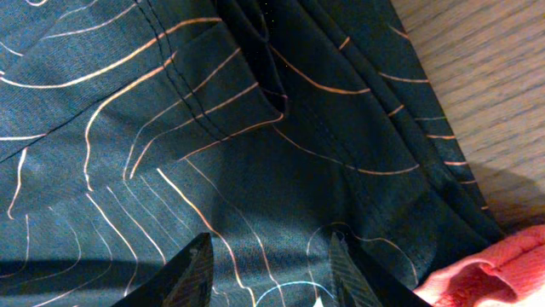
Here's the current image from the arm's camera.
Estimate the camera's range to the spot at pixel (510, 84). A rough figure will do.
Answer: ~3 inches
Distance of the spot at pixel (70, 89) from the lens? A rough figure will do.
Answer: ~4 inches
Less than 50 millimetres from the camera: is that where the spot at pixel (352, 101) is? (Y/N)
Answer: N
